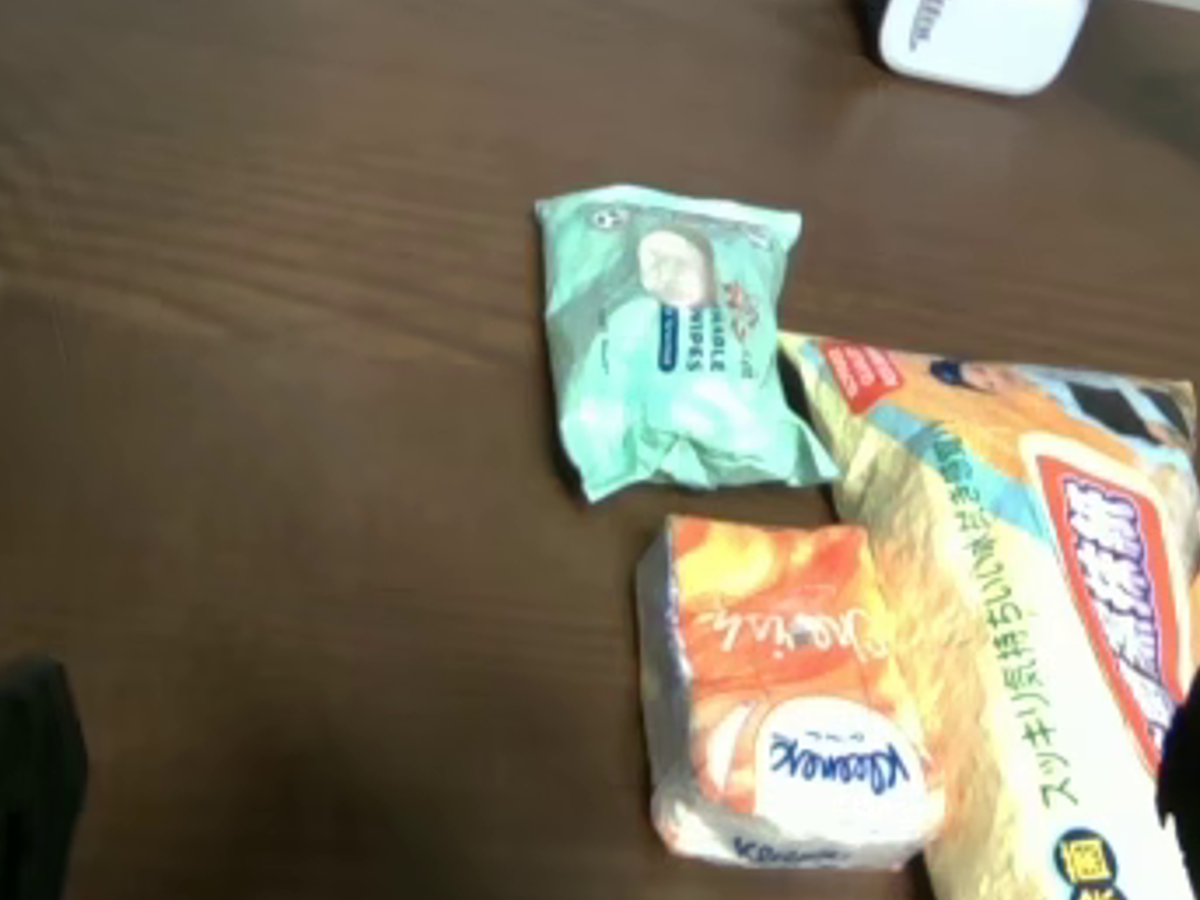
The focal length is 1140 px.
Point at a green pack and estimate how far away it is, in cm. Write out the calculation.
Position in the image: (666, 267)
Opposite edges: (550, 356), (776, 326)
Span in pixels = √((776 − 550)² + (356 − 326)²) = 228 px
Actual span ≈ 6.2 cm
Depth = focal length × actual span ÷ span in pixels = 1140 × 6.2 ÷ 228 = 31.0 cm
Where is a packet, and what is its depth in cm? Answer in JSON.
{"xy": [1016, 485], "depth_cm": 25.9}
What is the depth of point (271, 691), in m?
0.238
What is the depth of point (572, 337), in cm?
31.1
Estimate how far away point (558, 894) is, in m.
0.222
